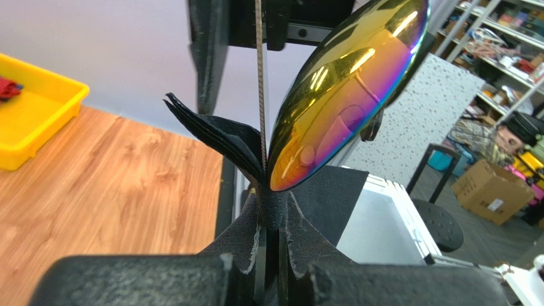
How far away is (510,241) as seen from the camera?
2.903 meters

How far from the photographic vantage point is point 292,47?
72.5 centimetres

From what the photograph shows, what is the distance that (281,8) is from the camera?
18.5 cm

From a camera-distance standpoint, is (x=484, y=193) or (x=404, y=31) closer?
(x=404, y=31)

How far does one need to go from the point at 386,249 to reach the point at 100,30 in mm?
831

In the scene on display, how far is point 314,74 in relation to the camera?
91 mm

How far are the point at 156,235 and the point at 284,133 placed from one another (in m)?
0.511

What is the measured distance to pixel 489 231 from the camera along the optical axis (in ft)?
9.471

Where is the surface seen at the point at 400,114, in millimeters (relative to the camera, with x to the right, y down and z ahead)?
(1013, -305, 2454)

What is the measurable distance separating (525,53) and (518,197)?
2062mm

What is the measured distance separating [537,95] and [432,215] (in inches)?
135.71

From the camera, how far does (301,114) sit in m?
0.089

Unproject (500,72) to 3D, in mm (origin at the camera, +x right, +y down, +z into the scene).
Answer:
(2937, -1034, 3955)

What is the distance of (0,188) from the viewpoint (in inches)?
19.18

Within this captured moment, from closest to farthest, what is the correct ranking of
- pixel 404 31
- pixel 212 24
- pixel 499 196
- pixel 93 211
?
pixel 404 31
pixel 212 24
pixel 93 211
pixel 499 196

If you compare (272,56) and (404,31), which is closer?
(404,31)

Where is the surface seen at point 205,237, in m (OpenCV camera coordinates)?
(-0.123, 0.156, 0.577)

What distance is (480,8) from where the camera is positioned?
4276 mm

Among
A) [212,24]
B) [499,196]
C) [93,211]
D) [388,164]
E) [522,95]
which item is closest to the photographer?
[212,24]

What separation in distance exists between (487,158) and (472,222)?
920 mm

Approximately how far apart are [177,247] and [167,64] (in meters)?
0.416

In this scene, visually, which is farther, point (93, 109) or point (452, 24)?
point (452, 24)

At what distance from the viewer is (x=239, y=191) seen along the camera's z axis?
71.2cm
